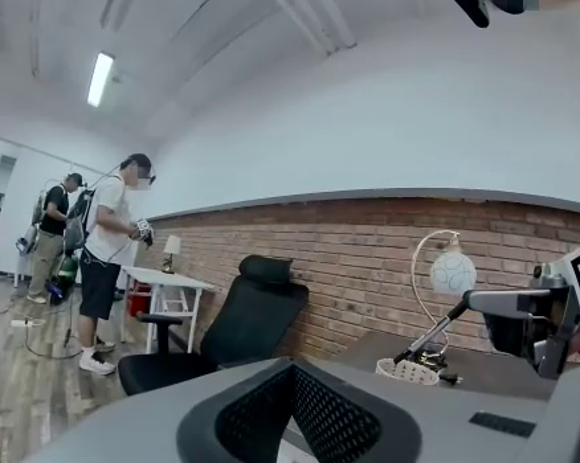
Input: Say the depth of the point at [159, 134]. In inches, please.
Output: about 133 in
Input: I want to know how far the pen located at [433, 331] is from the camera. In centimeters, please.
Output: about 22 cm
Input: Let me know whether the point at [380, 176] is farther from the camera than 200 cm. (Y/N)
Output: N
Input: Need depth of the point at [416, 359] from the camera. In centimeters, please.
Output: about 44 cm
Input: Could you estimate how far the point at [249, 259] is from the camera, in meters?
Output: about 1.20 m
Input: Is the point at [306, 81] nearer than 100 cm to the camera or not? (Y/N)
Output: N
